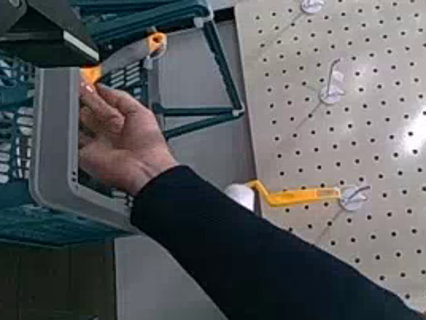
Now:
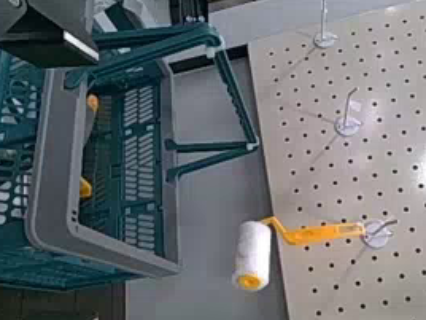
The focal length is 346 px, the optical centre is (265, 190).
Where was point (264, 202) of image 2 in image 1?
[249, 167]
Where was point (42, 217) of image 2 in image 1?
[44, 178]
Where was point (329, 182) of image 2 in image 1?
[311, 148]
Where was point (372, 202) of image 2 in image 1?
[350, 169]
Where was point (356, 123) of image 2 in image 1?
[339, 92]
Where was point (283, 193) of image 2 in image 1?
[267, 158]
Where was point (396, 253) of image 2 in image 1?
[369, 217]
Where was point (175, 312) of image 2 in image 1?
[163, 268]
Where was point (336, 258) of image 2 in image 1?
[314, 220]
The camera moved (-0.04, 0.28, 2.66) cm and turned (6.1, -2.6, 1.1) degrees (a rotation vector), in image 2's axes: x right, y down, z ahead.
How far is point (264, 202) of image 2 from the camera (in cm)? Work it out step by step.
Match in image 1: (249, 167)
Lens distortion: small
Corrected for the turn = (249, 167) rotated by (-6.1, 2.6, -1.1) degrees = (265, 204)
Shift in y = 204 − 202 = 2 px, too small to triangulate
Depth by eye ≈ 54.8 cm
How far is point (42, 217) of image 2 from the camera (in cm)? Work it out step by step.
Match in image 1: (44, 178)
Lens distortion: small
Corrected for the turn = (44, 178) rotated by (-6.1, 2.6, -1.1) degrees = (65, 219)
Shift in x = 65 − 42 = 23 px
Pixels from centre = 65 − 265 = -200 px
Depth = (focal length × move right − pixels from centre × move ahead) ÷ shift = (346 × (-0.04) − (-200) × 2.66) ÷ 23 = (-13.84 − (-532)) ÷ 23 = 518.16 ÷ 23 = 22.5 cm
